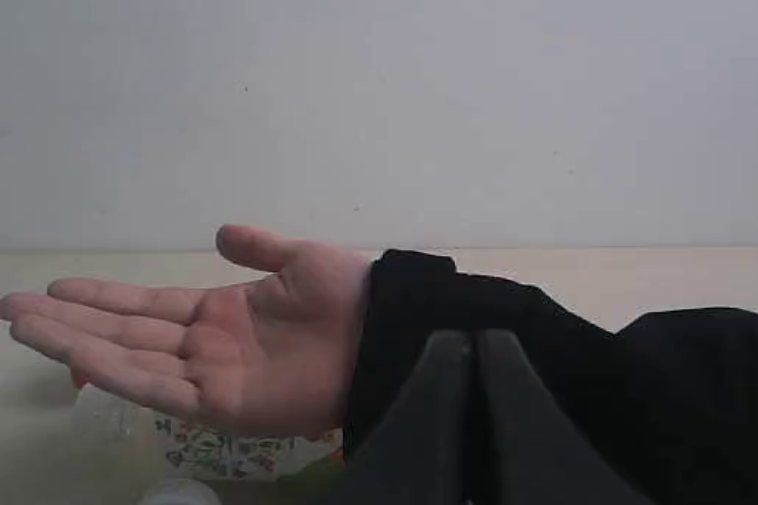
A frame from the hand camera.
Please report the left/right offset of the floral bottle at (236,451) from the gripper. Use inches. From here, 5.0 inches to the left.
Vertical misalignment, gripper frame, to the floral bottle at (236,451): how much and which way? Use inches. It's 8.4 inches down.
